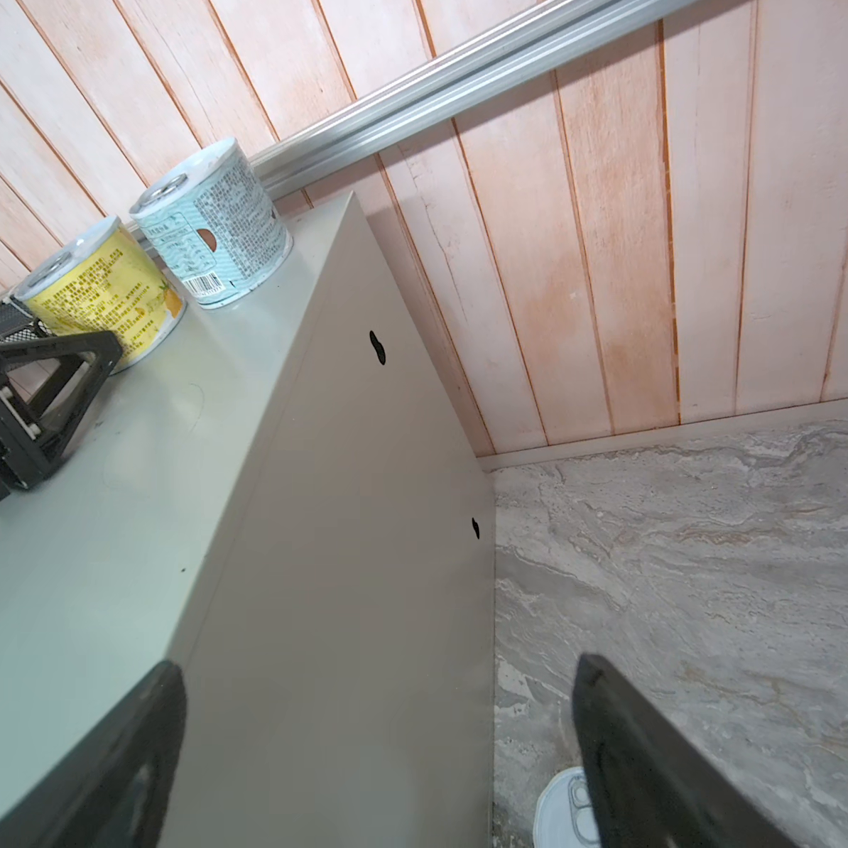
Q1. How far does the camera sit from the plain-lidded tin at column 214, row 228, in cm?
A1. around 26.4cm

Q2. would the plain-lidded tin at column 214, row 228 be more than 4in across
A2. no

